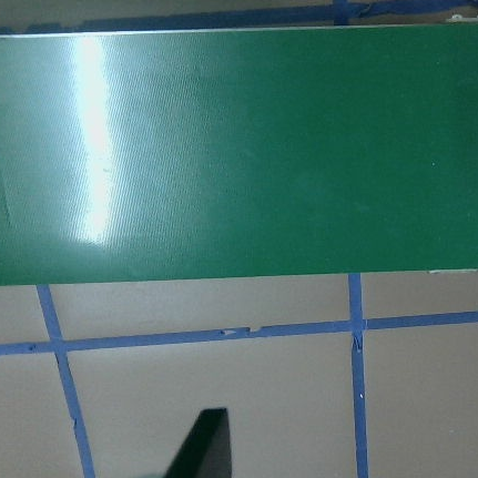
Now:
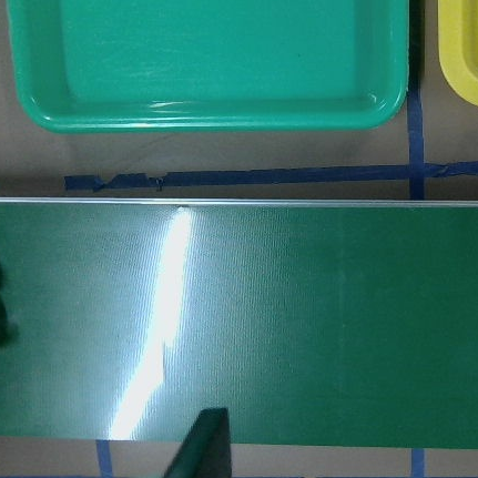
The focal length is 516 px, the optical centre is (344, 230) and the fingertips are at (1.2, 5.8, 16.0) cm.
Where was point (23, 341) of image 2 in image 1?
out of view
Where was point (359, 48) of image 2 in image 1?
out of view
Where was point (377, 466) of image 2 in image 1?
[318, 311]
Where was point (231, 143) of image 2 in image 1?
out of view
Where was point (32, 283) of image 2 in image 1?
out of view
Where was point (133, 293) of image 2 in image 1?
[56, 133]
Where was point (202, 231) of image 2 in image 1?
[108, 63]
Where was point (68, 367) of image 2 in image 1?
out of view
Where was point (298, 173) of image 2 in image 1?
[220, 17]
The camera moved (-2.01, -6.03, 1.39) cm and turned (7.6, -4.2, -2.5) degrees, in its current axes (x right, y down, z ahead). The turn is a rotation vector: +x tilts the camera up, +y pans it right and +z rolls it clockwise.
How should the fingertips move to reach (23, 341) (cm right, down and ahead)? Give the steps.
Match in image 1: out of view, so can't triangulate
Depth by eye ≈ 31.4 cm
Right of the camera = (x - centre x) × depth / focal length = (23 - 344) × 31.4 / 516 = -19.5 cm
Down from the camera = (y - centre y) × depth / focal length = (341 - 230) × 31.4 / 516 = 6.8 cm
From the fingertips = (right, down, depth) - fingertips = (-19.5, 6.8, 31.4) - (1.2, 5.8, 16.0) = (-20.7, 1.0, 15.4) cm
Would the fingertips close on that exact spot? no
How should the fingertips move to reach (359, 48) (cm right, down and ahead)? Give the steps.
Match in image 1: out of view, so can't triangulate
Depth by eye ≈ 33.9 cm
Right of the camera = (x - centre x) × depth / focal length = (359 - 344) × 33.9 / 516 = 1.0 cm
Down from the camera = (y - centre y) × depth / focal length = (48 - 230) × 33.9 / 516 = -12.0 cm
From the fingertips = (right, down, depth) - fingertips = (1.0, -12.0, 33.9) - (1.2, 5.8, 16.0) = (-0.2, -17.8, 17.9) cm
Would the fingertips close on that exact spot? no
